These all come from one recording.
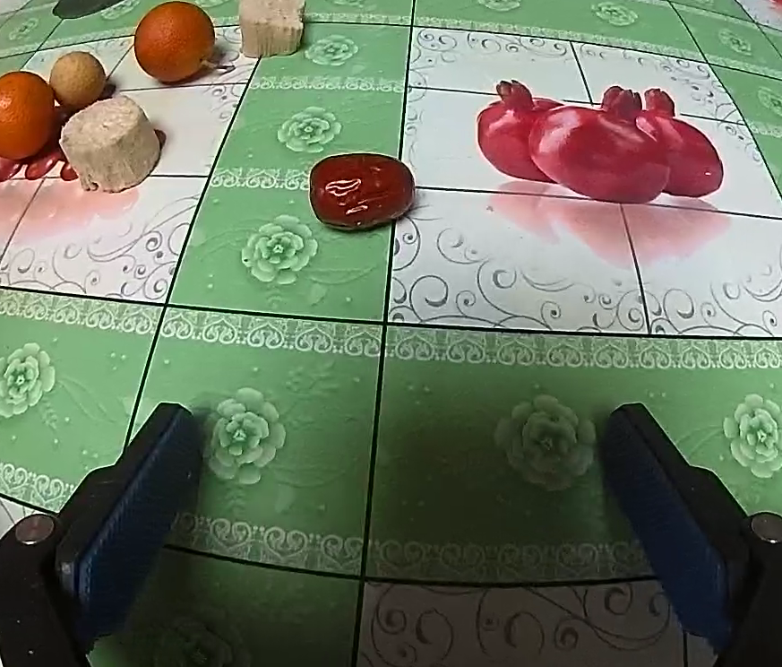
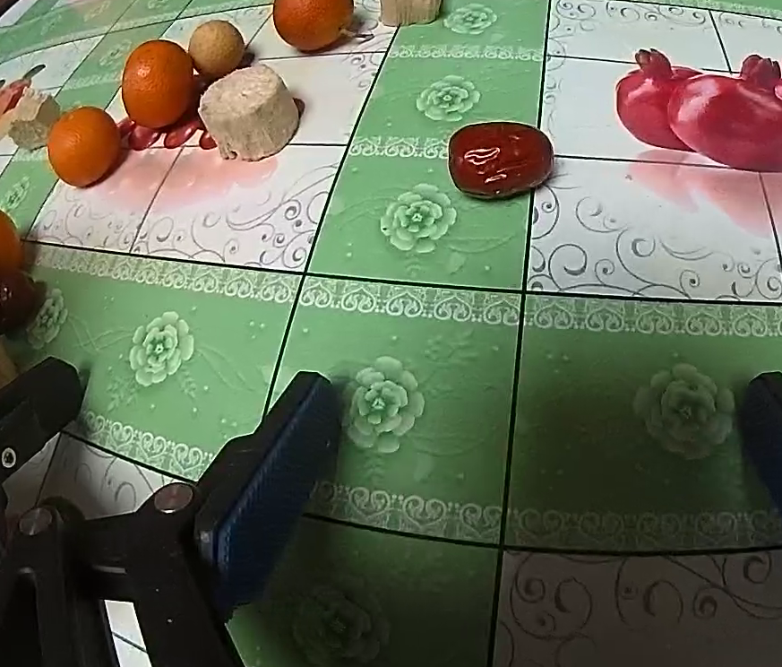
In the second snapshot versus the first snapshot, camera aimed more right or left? Left.
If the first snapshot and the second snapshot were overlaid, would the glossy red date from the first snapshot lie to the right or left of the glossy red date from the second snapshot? Left.
